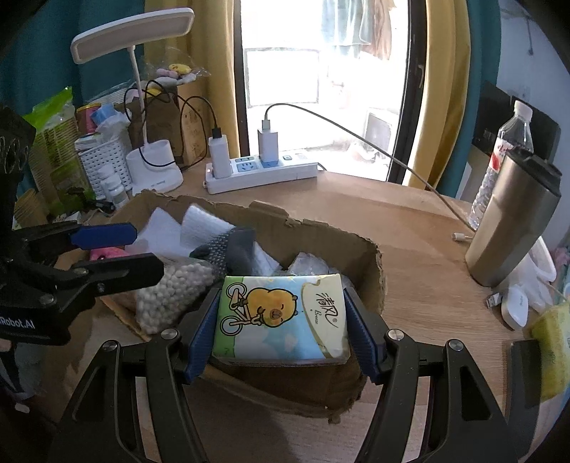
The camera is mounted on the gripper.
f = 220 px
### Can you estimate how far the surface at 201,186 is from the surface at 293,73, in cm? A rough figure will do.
170 centimeters or so.

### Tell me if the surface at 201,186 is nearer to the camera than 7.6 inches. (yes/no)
no

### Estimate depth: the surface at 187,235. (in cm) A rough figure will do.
It's about 19 centimeters away.

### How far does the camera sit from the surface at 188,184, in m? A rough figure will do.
It's about 0.37 meters away.

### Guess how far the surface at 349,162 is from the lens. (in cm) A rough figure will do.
That's 197 centimeters.

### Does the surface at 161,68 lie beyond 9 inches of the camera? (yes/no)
yes

